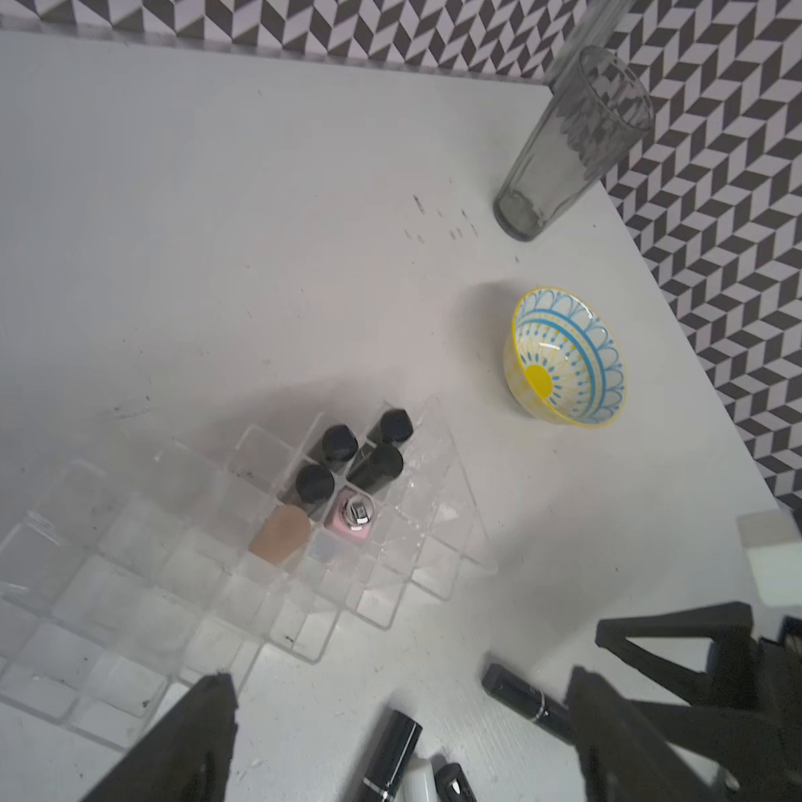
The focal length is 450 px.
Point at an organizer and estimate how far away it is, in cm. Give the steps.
Pixel: (123, 597)
Edge pixels: (140, 448), (245, 678)
Span in pixels = sqrt((245 - 140)^2 + (678 - 448)^2) = 253 px
Actual span: about 14.6 cm
Depth = focal length * actual span / span in pixels = 450 * 14.6 / 253 = 26.0 cm
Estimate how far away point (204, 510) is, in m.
0.284
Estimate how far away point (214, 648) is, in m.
0.263
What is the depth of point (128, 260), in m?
0.321
